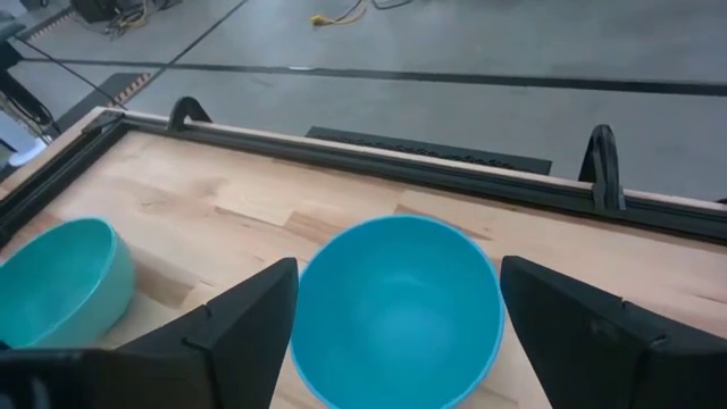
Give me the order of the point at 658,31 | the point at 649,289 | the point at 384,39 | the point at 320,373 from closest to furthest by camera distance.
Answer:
the point at 320,373, the point at 649,289, the point at 658,31, the point at 384,39

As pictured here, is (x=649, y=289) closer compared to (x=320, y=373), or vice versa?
(x=320, y=373)

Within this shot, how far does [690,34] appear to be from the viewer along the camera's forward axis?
5.578ft

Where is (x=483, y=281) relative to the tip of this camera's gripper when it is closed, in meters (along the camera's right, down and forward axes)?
(0.072, 0.034, 0.149)

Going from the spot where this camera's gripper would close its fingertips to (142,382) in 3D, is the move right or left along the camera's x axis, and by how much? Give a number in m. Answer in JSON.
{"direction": "left", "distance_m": 0.037}

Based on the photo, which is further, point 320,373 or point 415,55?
point 415,55

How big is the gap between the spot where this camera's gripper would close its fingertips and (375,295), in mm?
215

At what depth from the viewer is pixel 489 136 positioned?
5.292 feet

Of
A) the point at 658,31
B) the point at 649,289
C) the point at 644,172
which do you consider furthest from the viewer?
the point at 658,31

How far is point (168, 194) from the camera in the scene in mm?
517

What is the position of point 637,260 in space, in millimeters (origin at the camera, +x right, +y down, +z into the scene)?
(226, 45, 304)

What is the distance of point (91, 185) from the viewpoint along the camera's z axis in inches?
22.89

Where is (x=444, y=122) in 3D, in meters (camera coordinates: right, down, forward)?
(0.376, -0.397, 1.749)

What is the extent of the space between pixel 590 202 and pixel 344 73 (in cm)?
211.4

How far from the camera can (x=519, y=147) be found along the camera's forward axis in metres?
1.534

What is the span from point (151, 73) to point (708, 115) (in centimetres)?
346.1

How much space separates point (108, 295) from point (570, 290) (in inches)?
16.11

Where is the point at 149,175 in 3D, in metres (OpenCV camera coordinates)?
(-0.328, -0.047, 0.559)

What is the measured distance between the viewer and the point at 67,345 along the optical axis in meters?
0.334

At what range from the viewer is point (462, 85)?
188.8cm

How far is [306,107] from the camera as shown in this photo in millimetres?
2135

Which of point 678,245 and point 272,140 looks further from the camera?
point 272,140

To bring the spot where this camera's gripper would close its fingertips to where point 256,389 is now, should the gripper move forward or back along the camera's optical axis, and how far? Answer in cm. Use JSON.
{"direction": "back", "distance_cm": 3.2}

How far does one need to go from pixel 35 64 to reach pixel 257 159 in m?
4.752

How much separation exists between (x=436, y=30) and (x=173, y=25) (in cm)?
263.5

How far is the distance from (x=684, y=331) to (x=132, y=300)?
1.575ft

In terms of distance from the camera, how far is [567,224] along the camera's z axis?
1.114 feet
